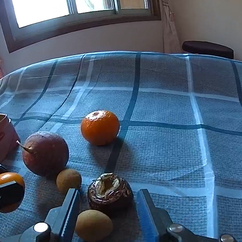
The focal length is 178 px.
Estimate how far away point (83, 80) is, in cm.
36.0
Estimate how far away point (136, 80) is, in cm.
32.6
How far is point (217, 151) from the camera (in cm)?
17.9
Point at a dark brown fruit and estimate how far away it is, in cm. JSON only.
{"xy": [110, 193], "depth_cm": 14.2}
